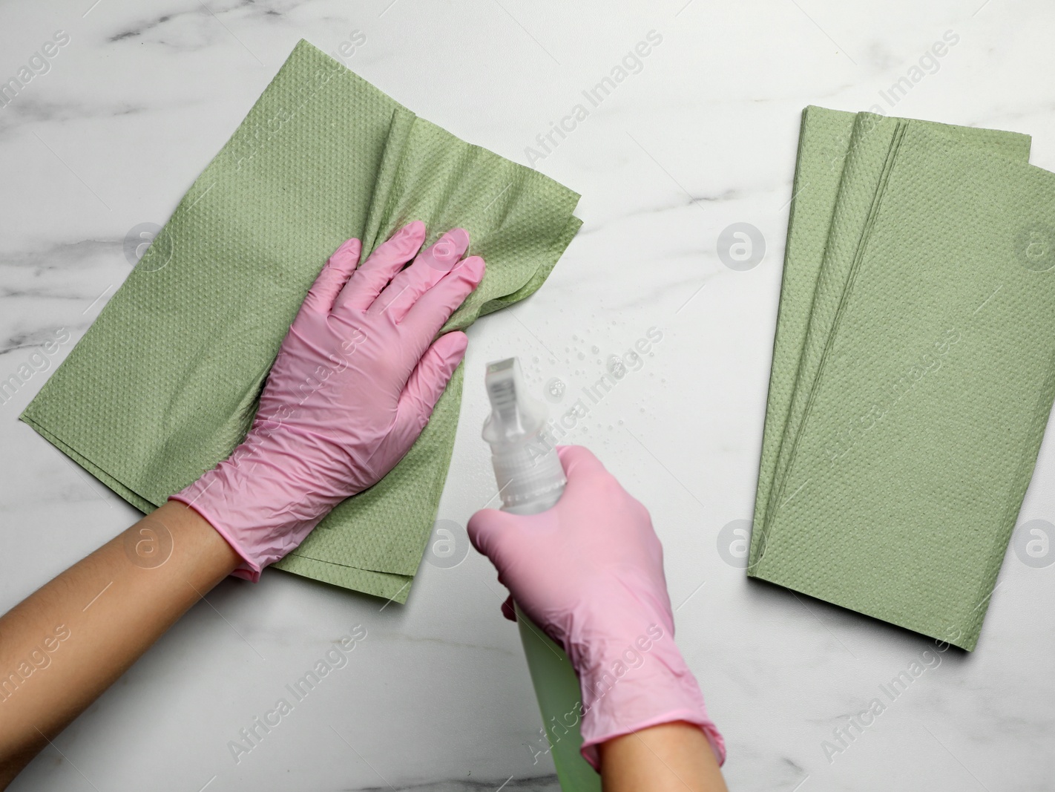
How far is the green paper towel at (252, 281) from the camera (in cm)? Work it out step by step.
Endpoints: (377, 88), (142, 512)
Real size ≈ 22.5 cm
Size in pixels = √((377 − 142)² + (512 − 88)²) = 485 px
Focal length ≈ 1310 px
Depth = focal length × real size / size in pixels = 1310 × 22.5 / 485 = 60.8 cm
